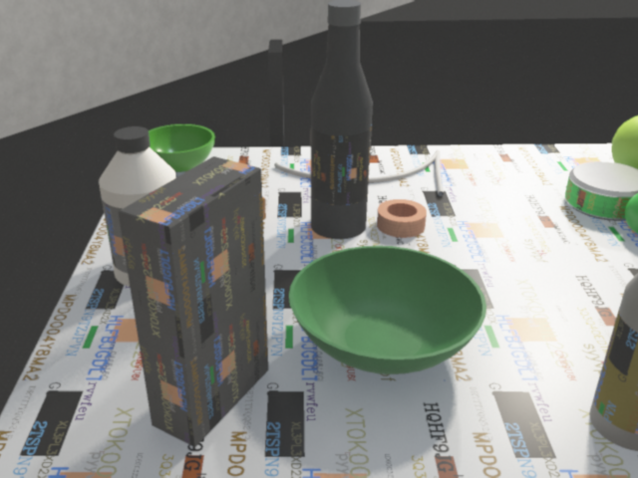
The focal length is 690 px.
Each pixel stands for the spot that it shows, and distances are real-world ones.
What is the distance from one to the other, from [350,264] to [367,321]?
54mm

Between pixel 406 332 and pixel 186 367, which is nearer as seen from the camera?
pixel 186 367

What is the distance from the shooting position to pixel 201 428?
47.0 centimetres

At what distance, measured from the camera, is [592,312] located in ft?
2.009

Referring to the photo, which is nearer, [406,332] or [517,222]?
[406,332]

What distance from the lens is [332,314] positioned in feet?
1.931

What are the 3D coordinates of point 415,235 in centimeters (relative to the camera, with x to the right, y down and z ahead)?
(10.0, -0.4, 72.2)

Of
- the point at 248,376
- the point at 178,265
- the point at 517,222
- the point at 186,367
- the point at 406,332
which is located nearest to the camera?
the point at 178,265

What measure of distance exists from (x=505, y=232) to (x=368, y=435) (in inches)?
12.96

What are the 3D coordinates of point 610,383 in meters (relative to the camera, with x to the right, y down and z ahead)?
(0.194, 0.097, 0.470)

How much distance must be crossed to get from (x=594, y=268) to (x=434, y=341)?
208 millimetres

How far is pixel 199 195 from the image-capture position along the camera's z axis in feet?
1.358

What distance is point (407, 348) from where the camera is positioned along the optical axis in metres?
0.560

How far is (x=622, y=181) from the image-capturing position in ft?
2.486

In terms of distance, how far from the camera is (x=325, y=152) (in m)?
0.670

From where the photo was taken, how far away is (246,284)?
0.473 meters

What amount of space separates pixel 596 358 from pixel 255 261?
289 mm
